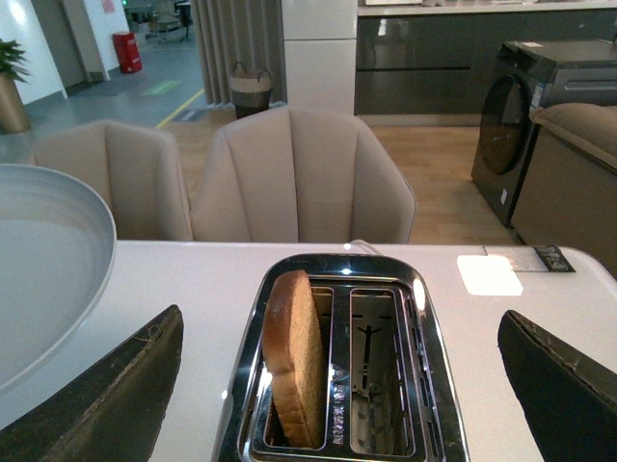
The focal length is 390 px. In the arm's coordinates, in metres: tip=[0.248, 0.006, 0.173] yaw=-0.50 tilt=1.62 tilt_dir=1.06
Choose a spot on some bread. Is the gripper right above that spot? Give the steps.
Bread: pixel (292, 346)
Going straight down, the gripper lands: below the picture
Offset right in the picture ≈ -0.022 m
Offset up in the picture ≈ 0.109 m
Picture right, in the arm's axes = (cos(yaw), sin(yaw)) = (cos(-0.50), sin(-0.50)) = (0.878, -0.479)
Picture up, in the arm's axes = (-sin(yaw), cos(yaw)) = (0.479, 0.878)
Move = offset right × picture right + offset up × picture up = -0.022 × (0.878, -0.479) + 0.109 × (0.479, 0.878) = (0.033, 0.106) m
Target = tip + move = (0.248, 0.006) + (0.033, 0.106) = (0.281, 0.112) m
Length of the move = √(0.033² + 0.106²) = 0.111 m
Lined up (within 0.02 m)? 0.111 ≥ 0.02, so no
